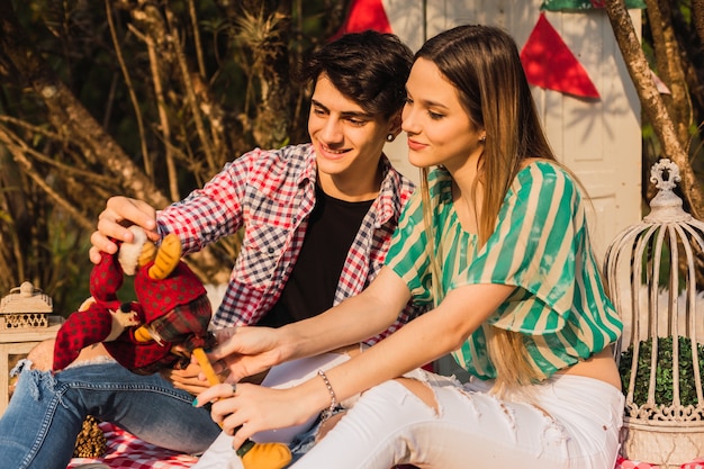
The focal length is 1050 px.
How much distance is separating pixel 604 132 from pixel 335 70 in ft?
7.60

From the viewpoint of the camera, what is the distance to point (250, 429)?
2129 millimetres

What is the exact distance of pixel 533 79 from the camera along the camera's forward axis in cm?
458

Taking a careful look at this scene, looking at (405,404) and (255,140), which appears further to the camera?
(255,140)

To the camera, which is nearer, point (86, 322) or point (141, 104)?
point (86, 322)

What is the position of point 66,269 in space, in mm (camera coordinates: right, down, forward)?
(-1505, 184, 5555)

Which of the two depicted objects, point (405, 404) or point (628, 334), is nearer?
point (405, 404)

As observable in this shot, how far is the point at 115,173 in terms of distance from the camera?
4984 millimetres

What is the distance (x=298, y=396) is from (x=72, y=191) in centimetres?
364

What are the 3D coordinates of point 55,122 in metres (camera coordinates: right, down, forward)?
(-1.40, -0.53, 4.98)

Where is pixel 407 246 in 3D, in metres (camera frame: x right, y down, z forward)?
(0.14, 0.03, 2.58)

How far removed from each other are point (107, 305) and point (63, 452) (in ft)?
1.43

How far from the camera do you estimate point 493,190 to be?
7.59ft

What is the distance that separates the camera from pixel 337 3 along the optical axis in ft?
17.6

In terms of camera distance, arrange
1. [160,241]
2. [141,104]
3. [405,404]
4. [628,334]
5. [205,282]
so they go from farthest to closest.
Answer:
[141,104] → [205,282] → [628,334] → [160,241] → [405,404]

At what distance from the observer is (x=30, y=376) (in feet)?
8.18

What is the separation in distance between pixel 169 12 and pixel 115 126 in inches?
52.1

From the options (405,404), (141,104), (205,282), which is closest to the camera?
(405,404)

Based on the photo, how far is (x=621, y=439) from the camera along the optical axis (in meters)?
2.71

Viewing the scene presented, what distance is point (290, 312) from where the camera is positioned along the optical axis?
2910 mm

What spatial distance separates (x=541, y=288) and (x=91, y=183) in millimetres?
3577

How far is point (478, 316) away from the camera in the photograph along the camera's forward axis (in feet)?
7.40

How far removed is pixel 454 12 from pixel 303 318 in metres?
2.02
